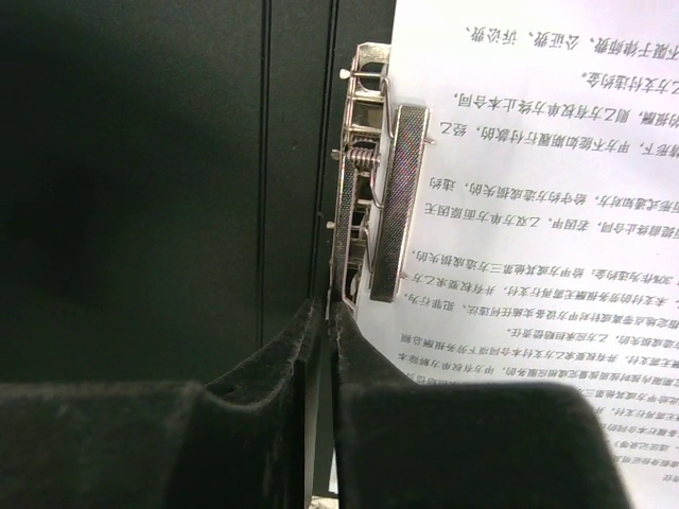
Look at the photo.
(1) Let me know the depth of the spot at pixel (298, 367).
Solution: 8.8 centimeters.
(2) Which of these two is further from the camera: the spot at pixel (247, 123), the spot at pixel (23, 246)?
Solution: The spot at pixel (23, 246).
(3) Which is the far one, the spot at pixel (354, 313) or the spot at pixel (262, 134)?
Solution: The spot at pixel (354, 313).
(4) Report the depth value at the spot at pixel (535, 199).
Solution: 13.5 centimeters.
